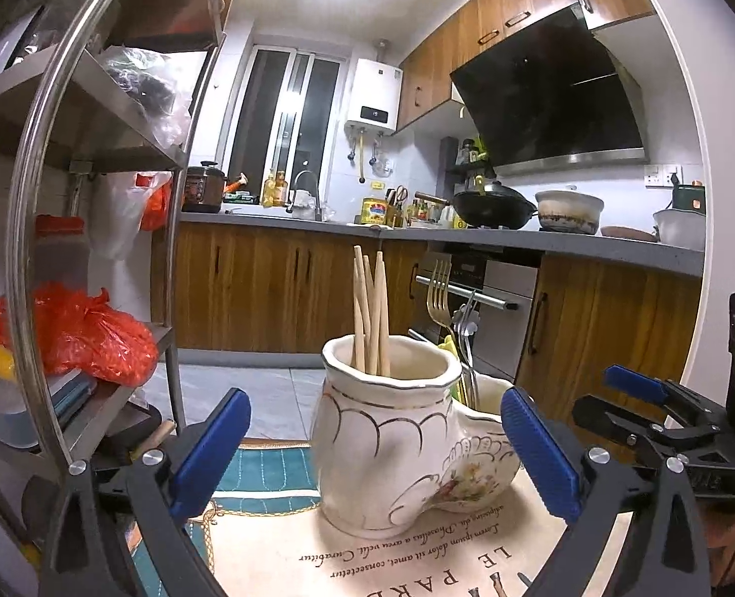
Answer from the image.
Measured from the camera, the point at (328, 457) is 0.164m away.
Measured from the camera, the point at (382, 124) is 1.920m away.
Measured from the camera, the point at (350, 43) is 1.857m away.
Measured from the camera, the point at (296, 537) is 0.165m away.
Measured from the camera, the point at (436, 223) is 1.855m away.
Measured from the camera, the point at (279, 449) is 0.257m away.
